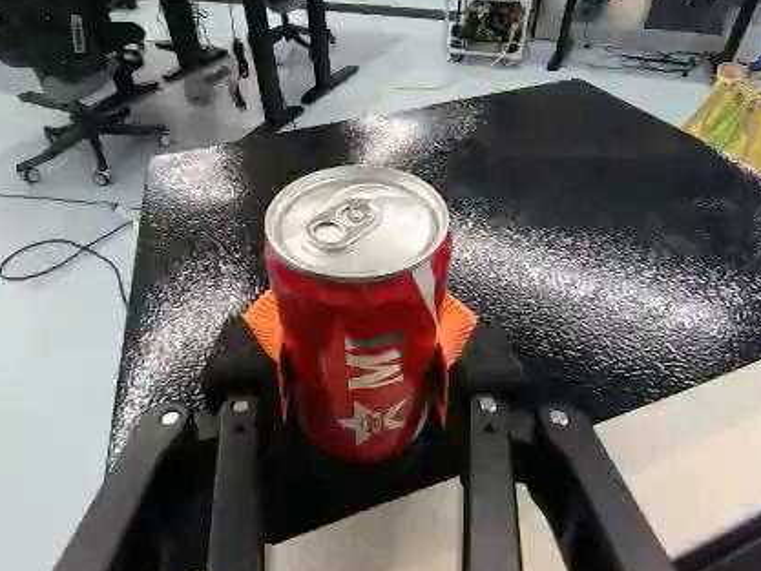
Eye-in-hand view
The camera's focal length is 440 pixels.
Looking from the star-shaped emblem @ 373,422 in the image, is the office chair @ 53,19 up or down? Up.
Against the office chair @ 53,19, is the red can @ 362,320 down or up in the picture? Down.
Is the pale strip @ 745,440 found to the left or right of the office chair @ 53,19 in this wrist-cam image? Right.
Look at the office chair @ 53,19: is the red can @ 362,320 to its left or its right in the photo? Right.
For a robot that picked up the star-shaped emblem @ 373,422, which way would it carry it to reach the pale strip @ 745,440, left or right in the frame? Right.
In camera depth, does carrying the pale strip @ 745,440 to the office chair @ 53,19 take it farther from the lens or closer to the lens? Farther.
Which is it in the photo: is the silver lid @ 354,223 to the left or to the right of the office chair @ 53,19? Right.
